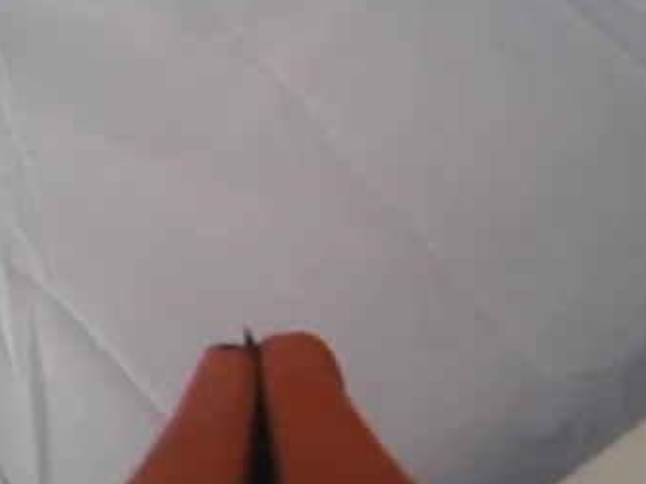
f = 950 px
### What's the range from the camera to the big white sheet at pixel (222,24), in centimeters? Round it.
69

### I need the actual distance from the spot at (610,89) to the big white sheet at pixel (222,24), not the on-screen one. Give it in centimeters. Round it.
29

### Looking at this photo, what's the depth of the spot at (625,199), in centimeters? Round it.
72

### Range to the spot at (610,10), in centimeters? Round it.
69

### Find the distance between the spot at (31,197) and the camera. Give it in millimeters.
718

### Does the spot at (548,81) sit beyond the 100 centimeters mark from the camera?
No.

